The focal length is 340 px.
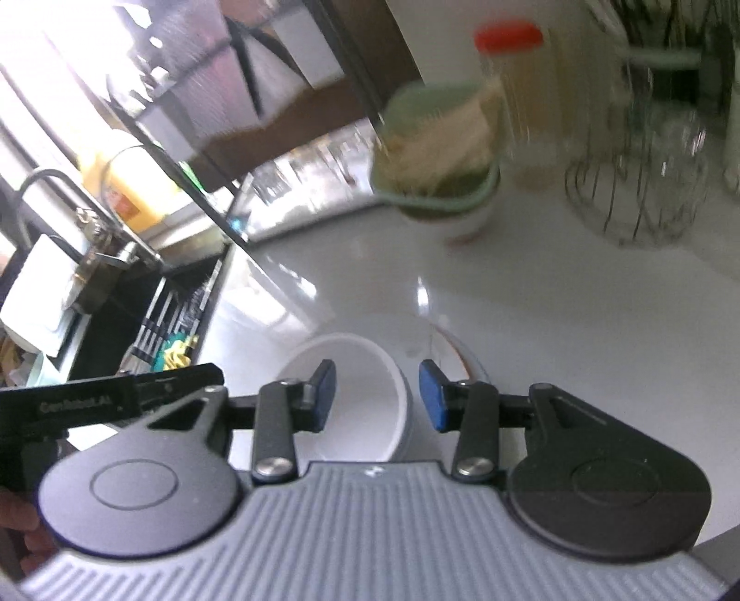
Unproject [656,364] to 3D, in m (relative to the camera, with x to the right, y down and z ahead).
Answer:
(0.238, 0.067, 0.210)

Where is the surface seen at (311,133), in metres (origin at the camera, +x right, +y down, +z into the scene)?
(-0.085, -0.202, 0.416)

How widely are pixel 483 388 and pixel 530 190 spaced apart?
35.2 cm

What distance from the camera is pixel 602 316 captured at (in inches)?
10.12

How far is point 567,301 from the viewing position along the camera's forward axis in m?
0.281

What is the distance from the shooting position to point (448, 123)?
0.270 meters

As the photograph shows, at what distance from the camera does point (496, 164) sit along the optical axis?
261mm

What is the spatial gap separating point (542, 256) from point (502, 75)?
0.222 metres

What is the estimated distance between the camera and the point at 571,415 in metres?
0.074

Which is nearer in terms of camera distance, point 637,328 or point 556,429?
point 556,429

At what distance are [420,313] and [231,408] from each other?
26.9 cm

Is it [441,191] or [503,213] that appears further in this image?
[503,213]

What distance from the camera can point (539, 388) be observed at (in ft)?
0.286

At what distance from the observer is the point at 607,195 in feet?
1.043

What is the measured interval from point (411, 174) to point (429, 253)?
0.098 m

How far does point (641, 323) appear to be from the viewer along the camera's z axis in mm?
235

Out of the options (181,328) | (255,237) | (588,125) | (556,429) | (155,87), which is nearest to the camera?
(556,429)

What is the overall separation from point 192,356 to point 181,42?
1.410ft

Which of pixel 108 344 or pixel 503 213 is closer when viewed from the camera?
pixel 503 213

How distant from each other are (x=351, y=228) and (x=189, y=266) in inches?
15.76

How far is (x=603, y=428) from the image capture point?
58 mm

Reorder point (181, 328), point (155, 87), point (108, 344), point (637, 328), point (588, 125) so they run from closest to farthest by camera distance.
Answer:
point (637, 328), point (588, 125), point (155, 87), point (181, 328), point (108, 344)

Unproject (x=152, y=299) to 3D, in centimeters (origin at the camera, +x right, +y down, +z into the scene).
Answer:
(-53.5, 3.4, 68.9)
